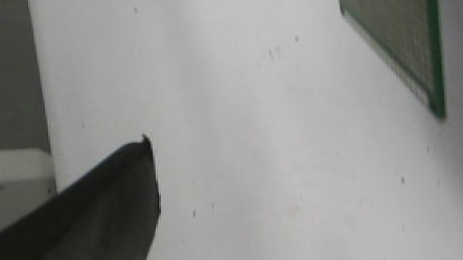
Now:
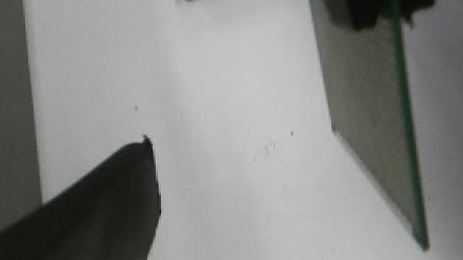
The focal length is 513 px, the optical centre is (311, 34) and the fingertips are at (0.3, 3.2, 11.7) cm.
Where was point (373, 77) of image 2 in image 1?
out of view
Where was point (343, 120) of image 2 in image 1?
out of view
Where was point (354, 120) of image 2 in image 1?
out of view
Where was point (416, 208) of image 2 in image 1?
[434, 77]
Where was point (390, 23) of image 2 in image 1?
out of view
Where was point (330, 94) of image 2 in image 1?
out of view
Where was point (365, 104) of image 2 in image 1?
out of view
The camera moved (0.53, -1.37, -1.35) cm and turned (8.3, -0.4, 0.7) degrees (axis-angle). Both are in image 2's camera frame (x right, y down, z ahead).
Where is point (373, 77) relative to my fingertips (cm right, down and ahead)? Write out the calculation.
Match in image 1: out of view, so can't triangulate
Estimated depth ~ 11.8 cm
Right of the camera = (x - centre x) * depth / focal length = (373 - 311) * 11.8 / 513 = 1.4 cm
Down from the camera = (y - centre y) * depth / focal length = (77 - 34) * 11.8 / 513 = 1.0 cm
From the fingertips = (right, down, depth) - fingertips = (1.4, 1.0, 11.8) - (0.3, 3.2, 11.7) = (1.1, -2.2, 0.1) cm
Is that point where the fingertips would close? no
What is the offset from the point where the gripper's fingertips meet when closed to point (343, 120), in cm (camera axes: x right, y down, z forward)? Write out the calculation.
Match in image 1: out of view, so can't triangulate
Estimated depth ~ 16.0 cm
Right of the camera = (x - centre x) * depth / focal length = (343 - 311) * 16.0 / 513 = 1.0 cm
Down from the camera = (y - centre y) * depth / focal length = (120 - 34) * 16.0 / 513 = 2.7 cm
From the fingertips = (right, down, depth) - fingertips = (1.0, 2.7, 16.0) - (0.3, 3.2, 11.7) = (0.7, -0.5, 4.3) cm
Is that point where the fingertips would close? no
